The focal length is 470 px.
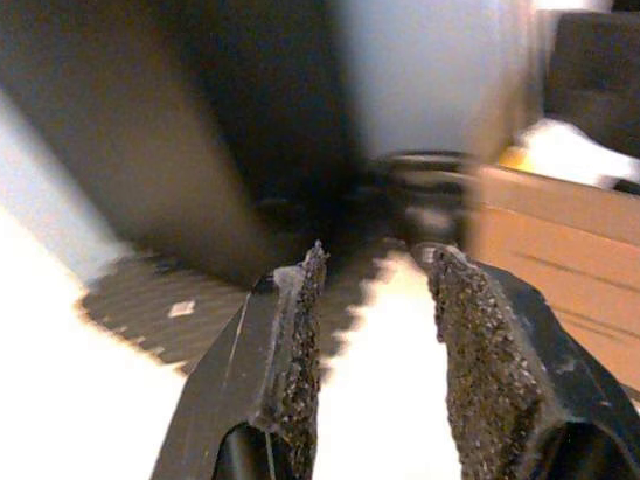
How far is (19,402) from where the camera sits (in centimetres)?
85.7

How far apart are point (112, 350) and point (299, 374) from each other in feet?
2.98

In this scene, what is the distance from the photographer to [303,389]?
74 millimetres

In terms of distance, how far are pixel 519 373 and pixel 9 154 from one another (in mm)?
1037

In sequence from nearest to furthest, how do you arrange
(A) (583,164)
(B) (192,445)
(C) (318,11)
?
1. (B) (192,445)
2. (A) (583,164)
3. (C) (318,11)

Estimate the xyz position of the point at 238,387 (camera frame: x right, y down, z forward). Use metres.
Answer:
(-0.011, 0.020, 0.066)

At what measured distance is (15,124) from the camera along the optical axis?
0.84 metres

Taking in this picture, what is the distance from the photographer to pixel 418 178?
0.84 metres

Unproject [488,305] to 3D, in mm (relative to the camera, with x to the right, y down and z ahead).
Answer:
(27, 10, 75)

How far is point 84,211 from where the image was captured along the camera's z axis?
0.96m

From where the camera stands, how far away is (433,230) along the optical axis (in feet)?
2.75

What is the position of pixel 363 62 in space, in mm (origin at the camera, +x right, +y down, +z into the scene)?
(89, -359, 959)

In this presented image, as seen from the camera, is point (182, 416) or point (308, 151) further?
point (308, 151)

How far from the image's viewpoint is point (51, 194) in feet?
3.12

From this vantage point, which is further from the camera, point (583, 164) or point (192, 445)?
point (583, 164)

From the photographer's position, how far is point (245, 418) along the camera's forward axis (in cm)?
6.1

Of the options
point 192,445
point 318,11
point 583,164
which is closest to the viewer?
point 192,445

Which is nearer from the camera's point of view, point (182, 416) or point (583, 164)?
point (182, 416)

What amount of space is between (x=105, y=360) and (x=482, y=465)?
0.92 metres

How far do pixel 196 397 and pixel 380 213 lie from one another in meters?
0.89

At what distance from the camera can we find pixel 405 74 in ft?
3.07

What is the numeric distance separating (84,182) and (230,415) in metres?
0.91

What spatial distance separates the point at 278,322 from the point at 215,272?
84.2cm
